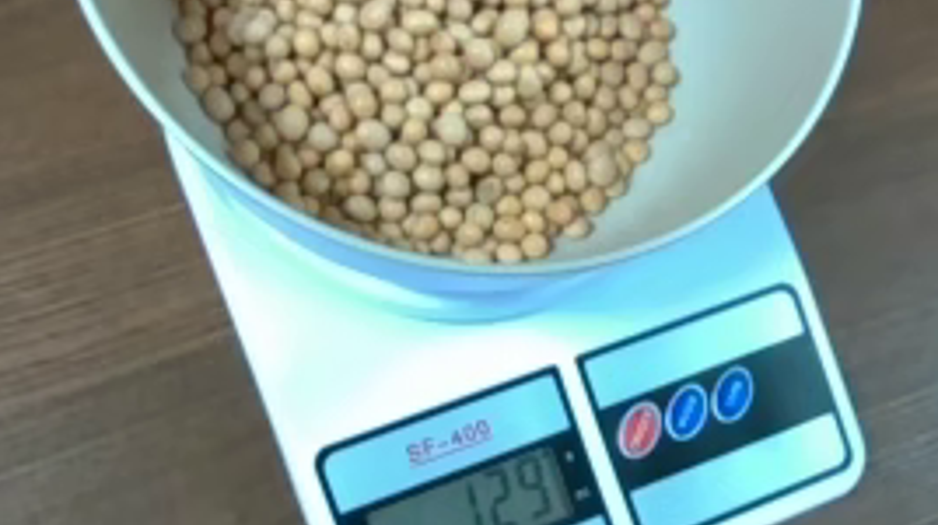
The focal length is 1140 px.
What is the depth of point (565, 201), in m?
0.280
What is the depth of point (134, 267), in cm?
30.3
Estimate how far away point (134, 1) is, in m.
0.240
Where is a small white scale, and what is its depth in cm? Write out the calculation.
Pixel: (537, 449)
Edges: (271, 417), (786, 227)
Apparent size = sqrt((786 - 271)**2 + (417 - 227)**2) = 549 px
Real size ~ 15.0 cm
Depth = focal length * real size / apparent size = 1140 * 15.0 / 549 = 31.1 cm
